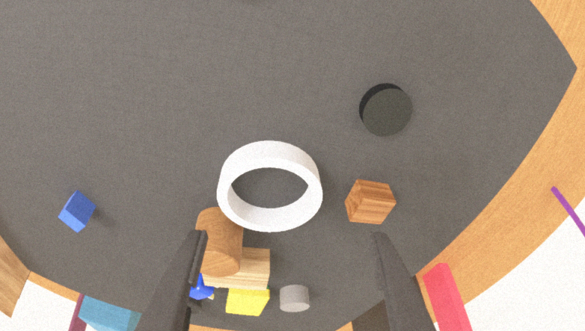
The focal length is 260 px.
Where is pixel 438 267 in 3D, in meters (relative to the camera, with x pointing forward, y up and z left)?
(2.128, -1.008, -1.448)

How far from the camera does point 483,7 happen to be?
14.1 cm

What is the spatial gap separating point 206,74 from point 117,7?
9.0 centimetres

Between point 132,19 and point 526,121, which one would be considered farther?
point 526,121

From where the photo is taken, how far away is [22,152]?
0.20 m

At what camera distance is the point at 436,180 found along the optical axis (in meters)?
0.26

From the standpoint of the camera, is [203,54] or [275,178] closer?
[203,54]

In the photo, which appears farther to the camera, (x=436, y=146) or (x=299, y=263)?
(x=299, y=263)

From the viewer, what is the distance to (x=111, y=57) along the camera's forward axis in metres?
0.15

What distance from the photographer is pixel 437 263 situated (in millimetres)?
2155

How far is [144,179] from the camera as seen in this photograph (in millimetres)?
234

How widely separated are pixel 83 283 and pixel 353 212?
2.070 ft

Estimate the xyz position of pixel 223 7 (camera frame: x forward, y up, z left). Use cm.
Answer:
(14.6, 10.5, 4.6)

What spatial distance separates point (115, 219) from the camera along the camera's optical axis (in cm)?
27.3

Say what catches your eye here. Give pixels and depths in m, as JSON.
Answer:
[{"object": "cap", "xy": [385, 110], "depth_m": 0.189}, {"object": "cylinder", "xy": [220, 243], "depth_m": 0.229}, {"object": "block", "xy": [369, 202], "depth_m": 0.232}, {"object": "charger", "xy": [202, 290], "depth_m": 0.332}]

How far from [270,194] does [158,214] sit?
13.8 centimetres

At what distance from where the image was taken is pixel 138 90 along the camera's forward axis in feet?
0.58

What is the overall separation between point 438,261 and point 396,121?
2.54 m
